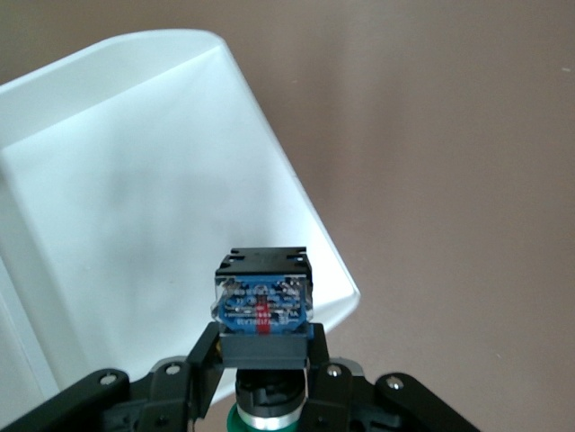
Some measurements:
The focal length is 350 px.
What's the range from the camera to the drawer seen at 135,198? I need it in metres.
0.301
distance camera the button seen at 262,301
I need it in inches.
5.3
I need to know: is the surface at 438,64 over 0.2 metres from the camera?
yep
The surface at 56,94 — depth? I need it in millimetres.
273
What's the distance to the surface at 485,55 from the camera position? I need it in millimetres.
381
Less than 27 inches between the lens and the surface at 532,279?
yep
